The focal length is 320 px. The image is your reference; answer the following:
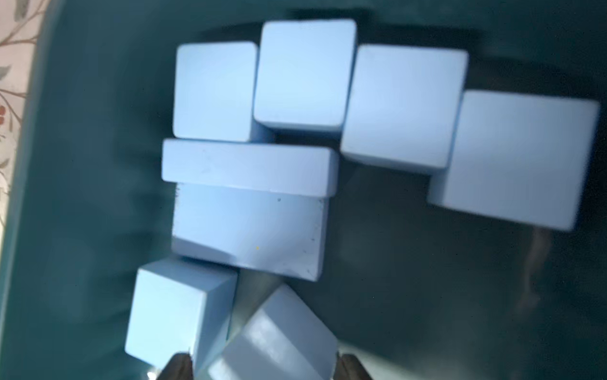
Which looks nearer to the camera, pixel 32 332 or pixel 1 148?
pixel 32 332

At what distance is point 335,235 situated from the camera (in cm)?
12.9

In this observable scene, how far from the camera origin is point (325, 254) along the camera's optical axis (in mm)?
130

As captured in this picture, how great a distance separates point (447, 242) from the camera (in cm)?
12.3

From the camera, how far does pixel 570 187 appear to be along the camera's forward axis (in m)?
0.089

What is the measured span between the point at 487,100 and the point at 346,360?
0.076 m

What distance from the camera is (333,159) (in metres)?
0.108

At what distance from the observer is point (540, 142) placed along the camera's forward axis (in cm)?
9.1

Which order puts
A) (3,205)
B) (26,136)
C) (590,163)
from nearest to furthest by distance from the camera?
(26,136) < (590,163) < (3,205)

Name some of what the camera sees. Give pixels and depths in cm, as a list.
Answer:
- blue building blocks (306, 77): 10.0 cm

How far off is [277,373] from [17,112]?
0.196 meters

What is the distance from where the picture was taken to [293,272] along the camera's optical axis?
0.114 metres

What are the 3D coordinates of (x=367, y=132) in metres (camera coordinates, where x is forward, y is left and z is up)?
(0.098, -0.018, 0.016)

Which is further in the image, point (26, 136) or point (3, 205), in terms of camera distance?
point (3, 205)

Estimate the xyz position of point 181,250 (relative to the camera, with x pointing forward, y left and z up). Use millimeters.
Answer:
(123, 49, -22)

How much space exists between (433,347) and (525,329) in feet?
0.094

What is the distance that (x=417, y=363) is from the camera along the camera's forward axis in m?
0.124
